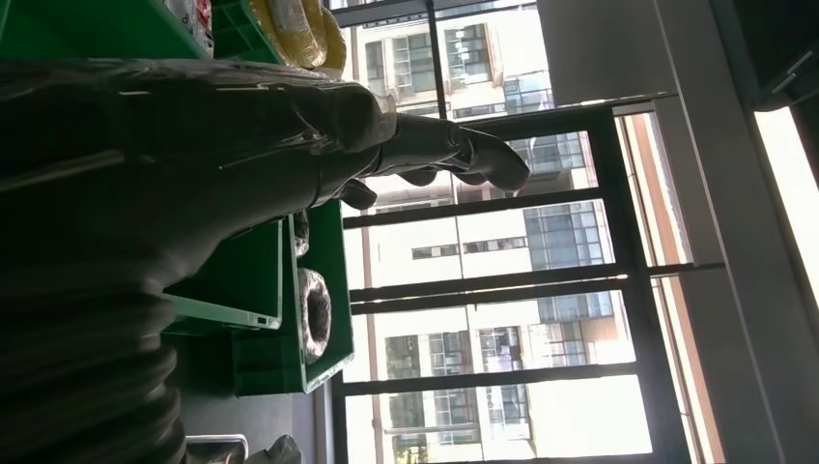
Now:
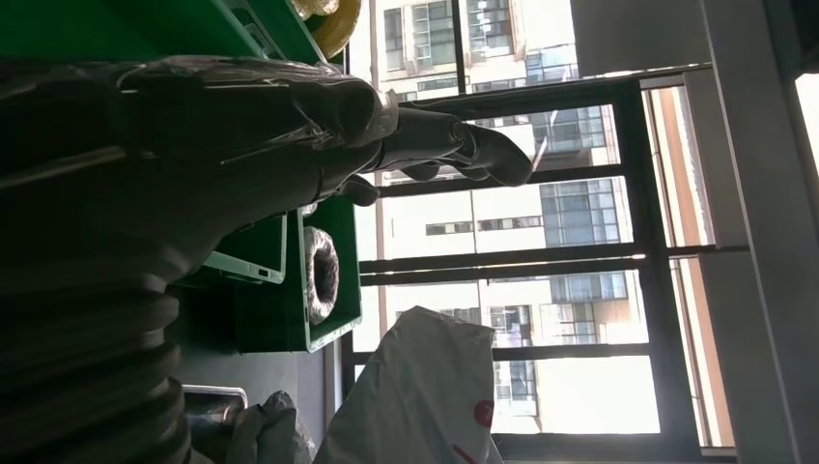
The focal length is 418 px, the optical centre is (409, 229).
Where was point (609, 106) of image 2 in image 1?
[585, 132]
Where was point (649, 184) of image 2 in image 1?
[627, 204]
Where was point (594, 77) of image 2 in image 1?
[570, 105]
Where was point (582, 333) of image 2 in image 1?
[572, 353]
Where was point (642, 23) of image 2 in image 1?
[612, 52]
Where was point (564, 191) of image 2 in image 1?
[547, 212]
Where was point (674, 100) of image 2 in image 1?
[646, 125]
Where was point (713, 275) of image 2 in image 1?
[693, 293]
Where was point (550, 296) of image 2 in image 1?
[538, 316]
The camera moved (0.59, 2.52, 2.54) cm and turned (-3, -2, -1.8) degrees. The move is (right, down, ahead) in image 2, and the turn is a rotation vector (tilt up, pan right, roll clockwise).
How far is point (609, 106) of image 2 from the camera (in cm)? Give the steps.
In image 1: (585, 132)
Lens distortion: small
Without the rotation = (585, 132) rotated by (3, 2, 1.8) degrees = (608, 113)
Shift in y = 113 − 106 = 7 px, too small to triangulate
Depth ≈ 220.3 cm
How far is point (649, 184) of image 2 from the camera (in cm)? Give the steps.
In image 1: (627, 204)
Lens distortion: small
Without the rotation = (627, 204) rotated by (3, 2, 1.8) degrees = (648, 189)
Shift in y = 189 − 184 = 5 px, too small to triangulate
Depth ≈ 206.9 cm
